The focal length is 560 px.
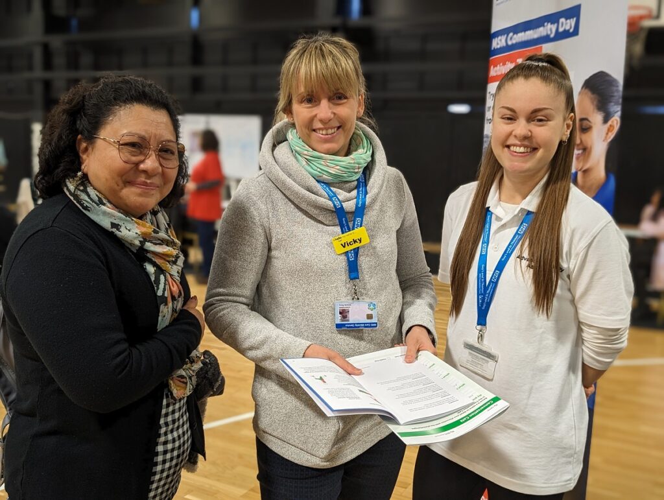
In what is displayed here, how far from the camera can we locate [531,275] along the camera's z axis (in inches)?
59.1

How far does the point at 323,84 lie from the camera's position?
1.44 m

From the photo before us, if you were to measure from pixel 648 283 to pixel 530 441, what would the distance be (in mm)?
6007

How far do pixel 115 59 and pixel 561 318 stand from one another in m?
10.6

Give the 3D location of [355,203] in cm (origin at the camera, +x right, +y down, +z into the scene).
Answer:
(6, -12, 149)

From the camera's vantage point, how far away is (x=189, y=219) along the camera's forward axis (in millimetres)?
8438

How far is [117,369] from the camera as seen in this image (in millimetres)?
1132

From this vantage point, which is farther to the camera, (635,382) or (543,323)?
(635,382)

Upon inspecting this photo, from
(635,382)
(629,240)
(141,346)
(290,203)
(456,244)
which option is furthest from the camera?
(629,240)

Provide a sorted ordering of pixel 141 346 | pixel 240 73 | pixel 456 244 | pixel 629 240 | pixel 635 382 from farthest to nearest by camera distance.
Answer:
pixel 240 73
pixel 629 240
pixel 635 382
pixel 456 244
pixel 141 346

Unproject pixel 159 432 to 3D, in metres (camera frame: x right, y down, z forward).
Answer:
(-0.41, 0.44, 1.35)

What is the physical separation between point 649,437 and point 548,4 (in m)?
2.96

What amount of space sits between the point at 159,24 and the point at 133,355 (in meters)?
9.99

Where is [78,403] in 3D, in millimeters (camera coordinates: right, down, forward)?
(-520, 315, 1156)

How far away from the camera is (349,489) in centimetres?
158

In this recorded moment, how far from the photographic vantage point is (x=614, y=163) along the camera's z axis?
2369 mm

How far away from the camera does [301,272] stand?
1.46 metres

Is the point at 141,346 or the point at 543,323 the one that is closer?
the point at 141,346

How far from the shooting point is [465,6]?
304 inches

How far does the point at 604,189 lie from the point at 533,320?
3.81 ft

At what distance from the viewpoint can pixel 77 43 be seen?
1043cm

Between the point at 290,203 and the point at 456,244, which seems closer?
the point at 290,203

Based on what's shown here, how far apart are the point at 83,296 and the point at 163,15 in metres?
9.97
